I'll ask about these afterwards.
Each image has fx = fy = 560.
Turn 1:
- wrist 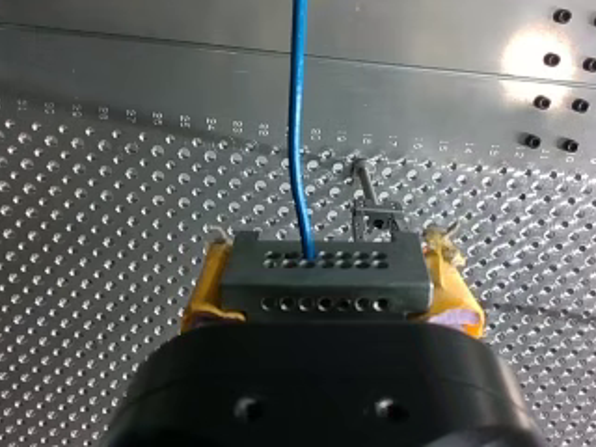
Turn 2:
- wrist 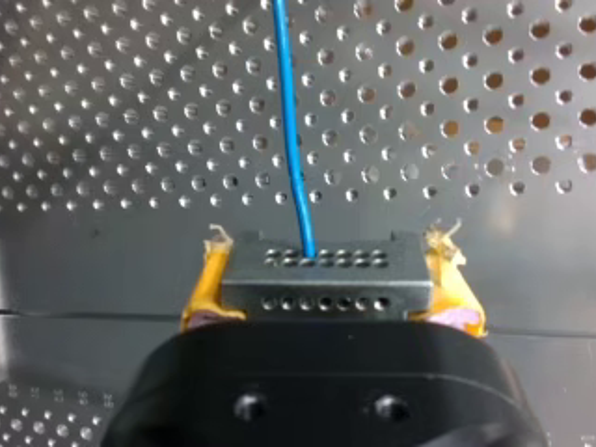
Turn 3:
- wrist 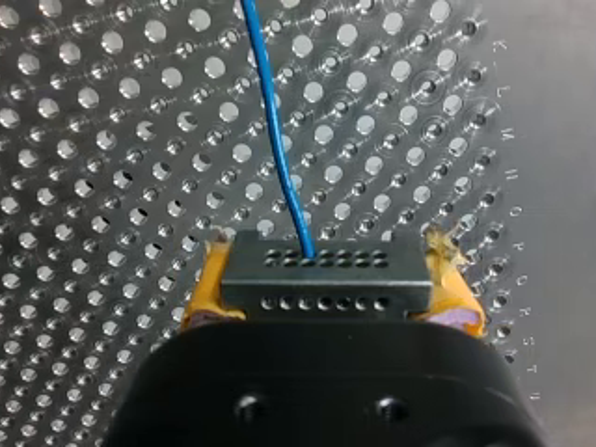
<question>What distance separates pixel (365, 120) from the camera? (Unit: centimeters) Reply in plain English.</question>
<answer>Looks like 27.5 cm.</answer>
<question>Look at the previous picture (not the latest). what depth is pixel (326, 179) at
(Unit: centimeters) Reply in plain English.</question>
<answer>Approximately 31.7 cm.</answer>
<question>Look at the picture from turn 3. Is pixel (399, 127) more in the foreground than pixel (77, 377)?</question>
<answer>Yes</answer>
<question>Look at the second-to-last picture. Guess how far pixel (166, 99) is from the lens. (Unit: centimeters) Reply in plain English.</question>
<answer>I'd say 34.1 cm.</answer>
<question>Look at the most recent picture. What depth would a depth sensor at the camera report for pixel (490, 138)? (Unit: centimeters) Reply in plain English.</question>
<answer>I'd estimate 28.5 cm.</answer>
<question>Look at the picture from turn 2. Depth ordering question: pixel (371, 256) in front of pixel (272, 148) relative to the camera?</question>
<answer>Yes</answer>
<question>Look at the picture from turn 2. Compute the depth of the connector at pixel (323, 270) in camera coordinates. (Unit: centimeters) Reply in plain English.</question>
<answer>Its depth is about 11.2 cm.</answer>
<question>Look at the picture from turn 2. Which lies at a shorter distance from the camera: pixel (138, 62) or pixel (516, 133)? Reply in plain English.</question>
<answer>Pixel (516, 133) is in front.</answer>
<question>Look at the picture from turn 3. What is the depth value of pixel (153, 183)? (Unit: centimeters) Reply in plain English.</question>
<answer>About 28.4 cm.</answer>
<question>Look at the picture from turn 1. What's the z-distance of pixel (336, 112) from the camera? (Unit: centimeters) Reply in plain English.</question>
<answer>It's about 44.8 cm away.</answer>
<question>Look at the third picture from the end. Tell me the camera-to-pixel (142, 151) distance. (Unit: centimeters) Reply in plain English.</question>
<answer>Looks like 46.7 cm.</answer>
